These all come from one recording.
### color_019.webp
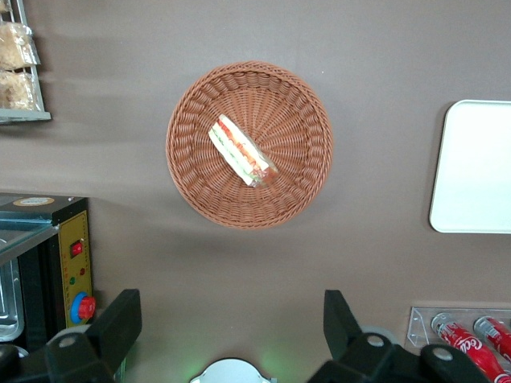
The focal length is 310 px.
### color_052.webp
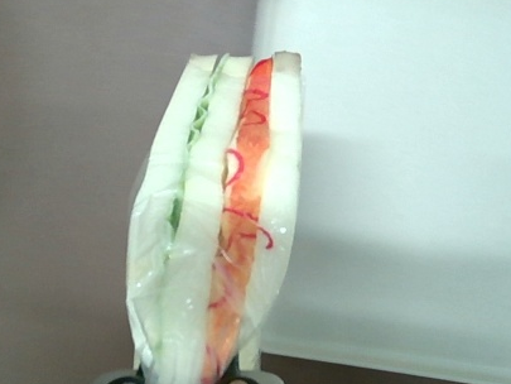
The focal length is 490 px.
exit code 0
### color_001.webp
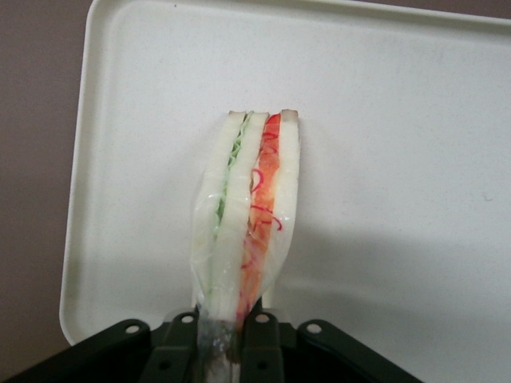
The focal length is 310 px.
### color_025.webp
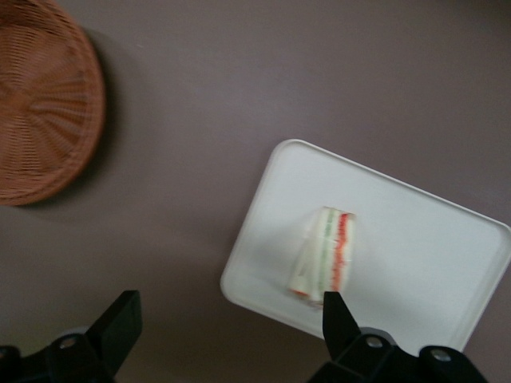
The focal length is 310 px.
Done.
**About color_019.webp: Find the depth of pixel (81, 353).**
0.098 metres

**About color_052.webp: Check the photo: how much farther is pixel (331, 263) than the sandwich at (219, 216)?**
0.205 metres

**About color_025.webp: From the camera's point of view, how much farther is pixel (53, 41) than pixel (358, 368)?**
0.351 metres

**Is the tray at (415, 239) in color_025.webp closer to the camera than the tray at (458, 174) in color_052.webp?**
No

